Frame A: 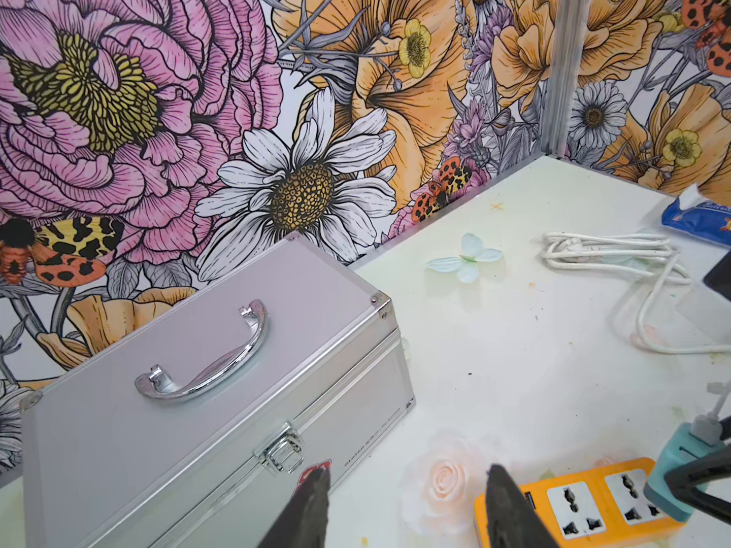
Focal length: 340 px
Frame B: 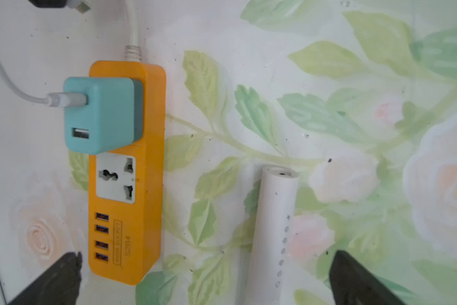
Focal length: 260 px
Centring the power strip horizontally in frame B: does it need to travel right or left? Right
